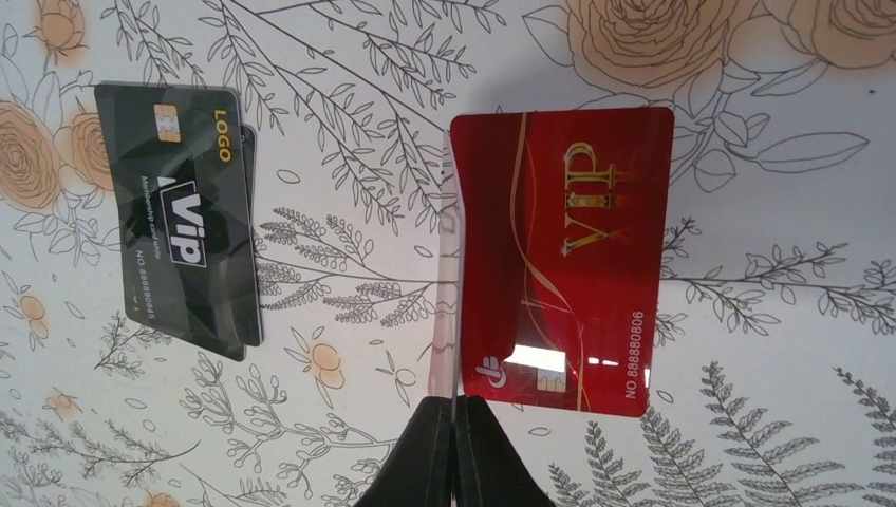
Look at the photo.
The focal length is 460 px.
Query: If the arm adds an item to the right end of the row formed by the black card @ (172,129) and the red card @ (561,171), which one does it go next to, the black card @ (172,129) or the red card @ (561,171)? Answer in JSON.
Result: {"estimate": "the red card"}
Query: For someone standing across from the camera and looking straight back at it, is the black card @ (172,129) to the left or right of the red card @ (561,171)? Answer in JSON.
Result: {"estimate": "right"}
